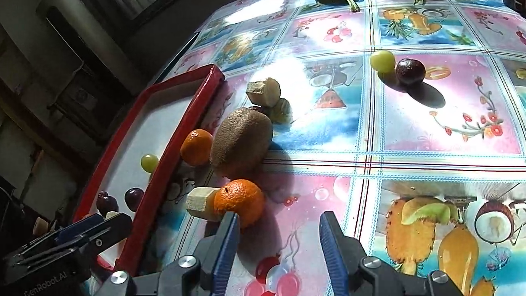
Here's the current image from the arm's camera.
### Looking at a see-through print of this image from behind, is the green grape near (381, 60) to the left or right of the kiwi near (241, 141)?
left

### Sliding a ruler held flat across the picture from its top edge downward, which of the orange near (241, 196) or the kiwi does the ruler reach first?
the kiwi

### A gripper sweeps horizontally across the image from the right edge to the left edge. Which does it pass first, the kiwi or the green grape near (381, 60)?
the green grape

